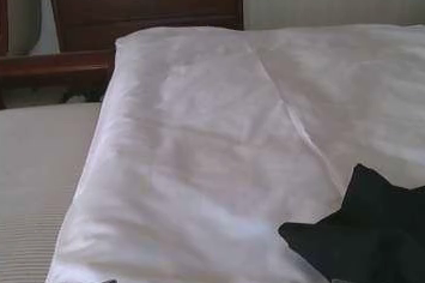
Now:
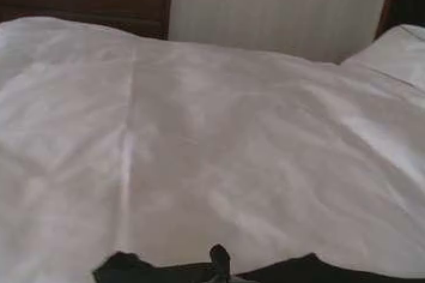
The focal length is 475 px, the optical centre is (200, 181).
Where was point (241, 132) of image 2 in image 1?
[372, 94]
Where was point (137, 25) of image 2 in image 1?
[213, 21]
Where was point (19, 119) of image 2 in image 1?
[196, 108]
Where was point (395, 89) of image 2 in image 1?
out of view
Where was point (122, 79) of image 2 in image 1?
[255, 67]
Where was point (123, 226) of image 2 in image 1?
[328, 164]
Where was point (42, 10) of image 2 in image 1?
[127, 22]
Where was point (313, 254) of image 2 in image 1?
out of view
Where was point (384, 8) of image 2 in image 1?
out of view
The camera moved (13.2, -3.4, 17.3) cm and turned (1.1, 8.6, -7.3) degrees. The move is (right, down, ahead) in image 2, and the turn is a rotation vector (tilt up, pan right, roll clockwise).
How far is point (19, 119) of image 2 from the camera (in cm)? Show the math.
Match in image 1: (196, 108)
Lens distortion: small
Without the rotation = (196, 108) rotated by (-1.1, -8.6, 7.3) degrees = (133, 112)
Disparity in x = 133 - 19 = 114 px
Pixels from centre = 133 - 200 = -67 px
Depth = (focal length × move right - pixels from centre × move ahead) / disparity = (475 × 13.2 - (-67) × 17.3) / 114 = (6270 - (-1159.1)) / 114 = 7429.1 / 114 = 65.2 cm
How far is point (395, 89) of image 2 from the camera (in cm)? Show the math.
Match in image 1: out of view, so can't triangulate
Estimated depth ≈ 118.8 cm
